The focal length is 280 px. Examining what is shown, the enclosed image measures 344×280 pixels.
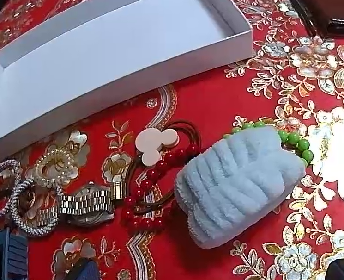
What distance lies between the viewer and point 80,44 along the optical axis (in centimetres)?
36.1

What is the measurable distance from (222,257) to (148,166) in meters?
0.090

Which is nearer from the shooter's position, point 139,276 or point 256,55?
point 139,276

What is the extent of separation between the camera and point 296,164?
0.510 feet

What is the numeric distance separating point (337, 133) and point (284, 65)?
0.290ft

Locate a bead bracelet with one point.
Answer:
(297, 141)

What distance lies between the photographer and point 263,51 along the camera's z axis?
27.2 centimetres

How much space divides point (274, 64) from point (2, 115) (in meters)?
0.332

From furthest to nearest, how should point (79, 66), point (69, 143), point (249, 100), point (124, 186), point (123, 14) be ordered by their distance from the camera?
point (123, 14)
point (79, 66)
point (69, 143)
point (249, 100)
point (124, 186)

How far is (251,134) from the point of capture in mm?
164

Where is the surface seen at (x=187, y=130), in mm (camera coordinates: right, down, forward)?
(13, -8, 235)

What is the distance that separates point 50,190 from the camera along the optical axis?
245 millimetres

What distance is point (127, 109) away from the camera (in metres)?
0.270

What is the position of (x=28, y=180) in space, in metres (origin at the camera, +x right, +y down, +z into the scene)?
(-0.136, 0.032, 0.242)

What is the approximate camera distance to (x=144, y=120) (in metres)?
0.257

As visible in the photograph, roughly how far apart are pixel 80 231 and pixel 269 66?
0.224 metres

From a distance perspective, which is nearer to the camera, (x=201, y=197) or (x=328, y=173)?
(x=201, y=197)

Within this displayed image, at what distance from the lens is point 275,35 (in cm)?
28.3
